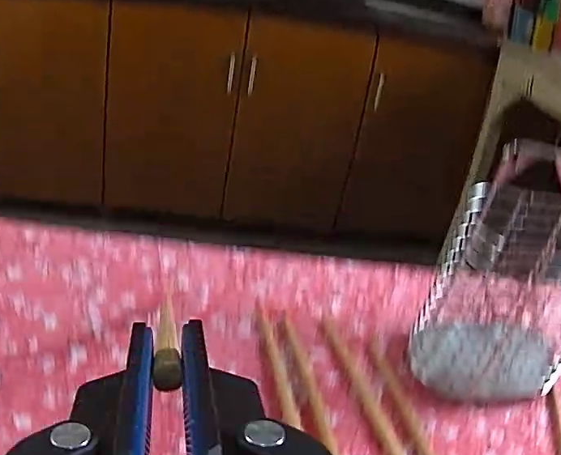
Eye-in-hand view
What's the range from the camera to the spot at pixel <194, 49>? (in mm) 1246 millimetres or so.
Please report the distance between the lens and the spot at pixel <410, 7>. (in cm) Maybe 176.6 centimetres.
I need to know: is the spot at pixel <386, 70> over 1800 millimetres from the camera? no
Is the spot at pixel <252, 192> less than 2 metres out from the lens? yes
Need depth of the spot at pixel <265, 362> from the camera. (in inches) Maybe 12.7 inches.
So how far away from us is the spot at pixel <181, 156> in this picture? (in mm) Depth: 1406 millimetres.
